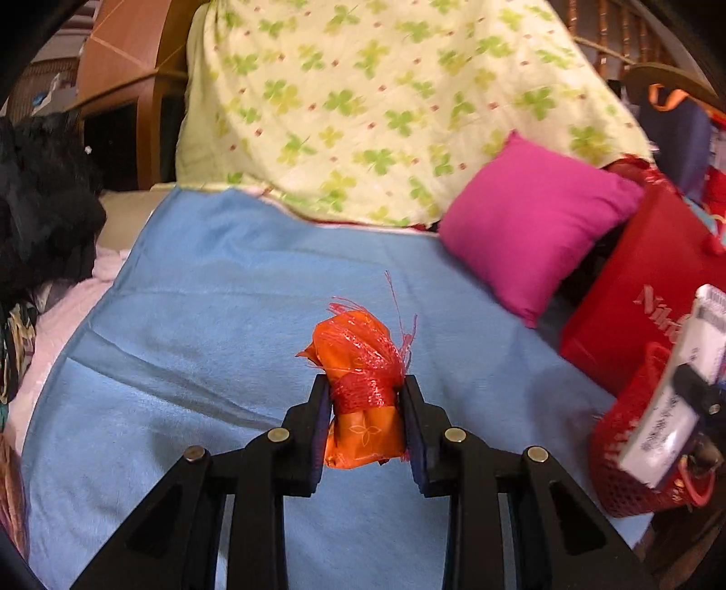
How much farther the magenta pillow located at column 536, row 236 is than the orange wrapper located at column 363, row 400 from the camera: twenty-nine centimetres.
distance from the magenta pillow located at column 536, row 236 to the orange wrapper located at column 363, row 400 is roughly forty-five centimetres
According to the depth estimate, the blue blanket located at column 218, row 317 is thirty-three centimetres from the camera.
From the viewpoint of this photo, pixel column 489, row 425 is twenty-six centimetres away.
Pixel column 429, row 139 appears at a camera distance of seventy-six centimetres.
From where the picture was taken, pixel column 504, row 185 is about forty-seven centimetres away.
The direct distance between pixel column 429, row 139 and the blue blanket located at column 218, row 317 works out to eighty-two centimetres.
